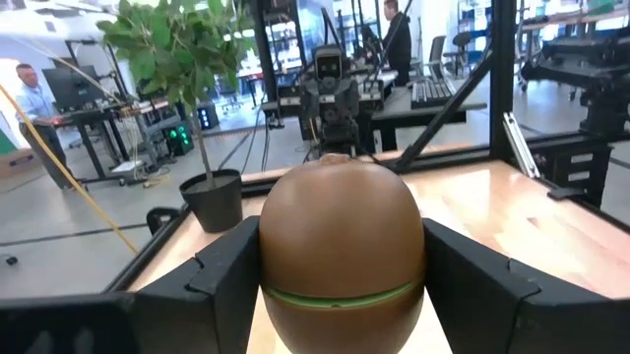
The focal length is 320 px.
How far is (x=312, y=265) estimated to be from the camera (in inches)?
3.20

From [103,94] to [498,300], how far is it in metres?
4.839

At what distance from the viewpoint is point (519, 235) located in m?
0.462

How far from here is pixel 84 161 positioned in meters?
4.455

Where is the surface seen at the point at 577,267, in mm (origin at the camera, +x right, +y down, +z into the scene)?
(317, 107, 384)

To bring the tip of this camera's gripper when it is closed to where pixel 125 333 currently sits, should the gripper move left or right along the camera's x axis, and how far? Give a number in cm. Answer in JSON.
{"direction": "left", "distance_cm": 3.4}

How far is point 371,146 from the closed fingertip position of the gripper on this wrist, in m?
1.016

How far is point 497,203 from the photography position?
0.554 meters

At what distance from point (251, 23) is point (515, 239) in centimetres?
55.3

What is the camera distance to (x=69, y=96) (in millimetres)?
3730

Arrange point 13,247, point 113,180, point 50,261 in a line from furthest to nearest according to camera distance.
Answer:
point 113,180
point 13,247
point 50,261

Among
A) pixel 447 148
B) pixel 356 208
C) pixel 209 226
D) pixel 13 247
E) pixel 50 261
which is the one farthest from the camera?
pixel 13 247

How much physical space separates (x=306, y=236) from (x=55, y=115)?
4.959 m

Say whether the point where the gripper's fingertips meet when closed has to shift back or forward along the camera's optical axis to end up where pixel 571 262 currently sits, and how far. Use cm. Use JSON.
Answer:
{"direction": "forward", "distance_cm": 28.5}

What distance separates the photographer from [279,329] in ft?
0.306

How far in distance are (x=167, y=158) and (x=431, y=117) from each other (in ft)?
14.647

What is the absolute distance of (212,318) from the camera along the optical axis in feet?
0.210

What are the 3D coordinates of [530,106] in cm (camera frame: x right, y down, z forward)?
(267.6, -92.5, 397.7)

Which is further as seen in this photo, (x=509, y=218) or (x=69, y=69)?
(x=69, y=69)

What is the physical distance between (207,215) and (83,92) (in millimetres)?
4289

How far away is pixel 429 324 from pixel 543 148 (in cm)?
59.1

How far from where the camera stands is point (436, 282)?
0.309 feet

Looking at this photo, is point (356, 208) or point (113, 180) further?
point (113, 180)

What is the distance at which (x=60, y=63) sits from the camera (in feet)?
12.554

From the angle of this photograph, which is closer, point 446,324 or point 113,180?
point 446,324

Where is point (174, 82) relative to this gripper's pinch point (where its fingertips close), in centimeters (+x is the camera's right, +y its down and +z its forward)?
(-23.8, -17.5, 39.6)

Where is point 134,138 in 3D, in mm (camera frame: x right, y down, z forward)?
(-2503, -573, 4324)
